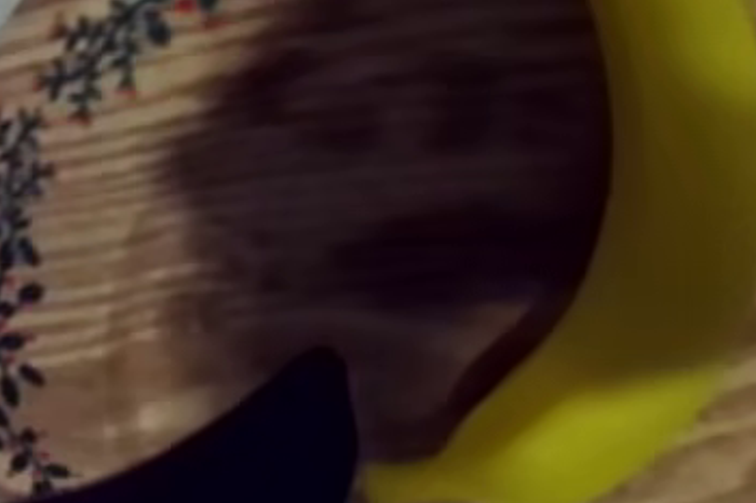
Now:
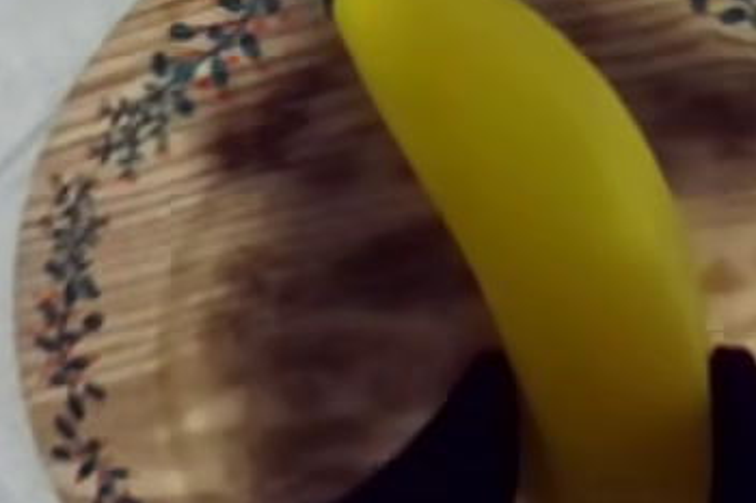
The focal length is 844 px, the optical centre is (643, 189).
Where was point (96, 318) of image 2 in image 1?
[35, 289]
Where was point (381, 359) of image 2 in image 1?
[382, 370]
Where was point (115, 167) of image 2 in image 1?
[67, 104]
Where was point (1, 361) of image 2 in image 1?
out of view
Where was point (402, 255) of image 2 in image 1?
[422, 247]
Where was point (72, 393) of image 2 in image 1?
[5, 375]
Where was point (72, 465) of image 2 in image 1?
[4, 455]
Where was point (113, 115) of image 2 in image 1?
[69, 38]
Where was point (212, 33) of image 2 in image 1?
out of view
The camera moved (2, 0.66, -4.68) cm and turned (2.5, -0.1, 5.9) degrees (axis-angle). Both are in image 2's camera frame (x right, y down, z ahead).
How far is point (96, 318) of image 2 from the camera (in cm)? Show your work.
Same point in image 1: (35, 289)
Lens distortion: too large to triangulate
Depth by eye ≈ 20.0 cm
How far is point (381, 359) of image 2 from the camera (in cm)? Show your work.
Same point in image 1: (382, 370)
Lens distortion: too large to triangulate
Depth by eye ≈ 22.5 cm
